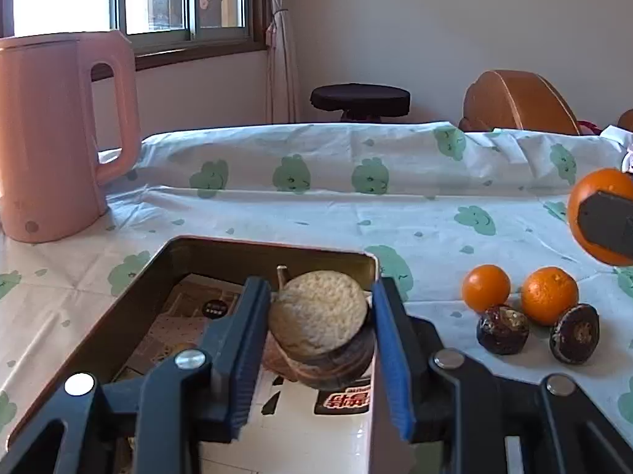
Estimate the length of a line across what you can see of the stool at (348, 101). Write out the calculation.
Actual span ≈ 57.1 cm
Edges: (310, 100), (409, 104)
Span in the image = sqrt((409 - 310)^2 + (104 - 100)^2) = 99 px
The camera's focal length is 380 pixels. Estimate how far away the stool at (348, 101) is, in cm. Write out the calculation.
Depth = focal length * actual span / span in the image = 380 * 57.1 / 99 = 219.2 cm
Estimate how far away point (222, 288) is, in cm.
26.7
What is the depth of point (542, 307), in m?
0.22
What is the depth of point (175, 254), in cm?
25.8
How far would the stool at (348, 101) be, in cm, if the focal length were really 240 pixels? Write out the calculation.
Depth = focal length * actual span / span in the image = 240 * 57.1 / 99 = 138.4 cm
